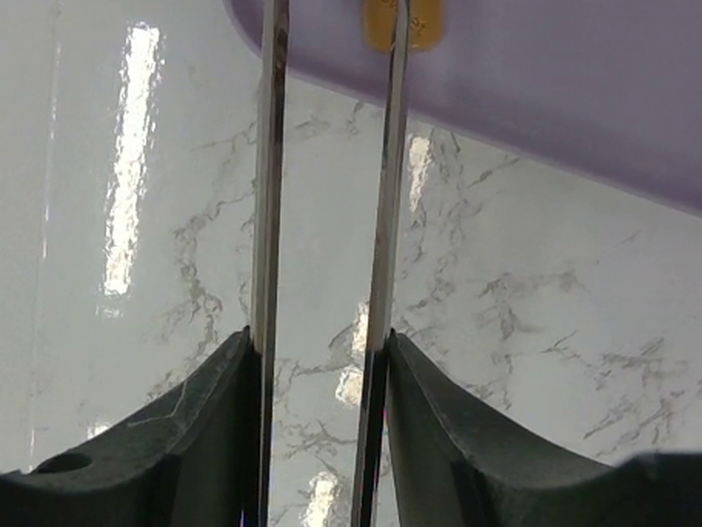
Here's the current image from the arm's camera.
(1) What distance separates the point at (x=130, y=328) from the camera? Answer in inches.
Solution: About 9.8 inches.
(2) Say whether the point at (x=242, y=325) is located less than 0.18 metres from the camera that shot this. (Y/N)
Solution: N
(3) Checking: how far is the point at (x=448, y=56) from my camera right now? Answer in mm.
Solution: Around 210 millimetres.
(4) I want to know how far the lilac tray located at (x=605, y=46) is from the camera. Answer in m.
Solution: 0.210 metres.
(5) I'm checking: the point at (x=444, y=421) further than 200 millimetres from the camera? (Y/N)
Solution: N
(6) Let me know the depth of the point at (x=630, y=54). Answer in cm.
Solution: The depth is 21.0 centimetres.
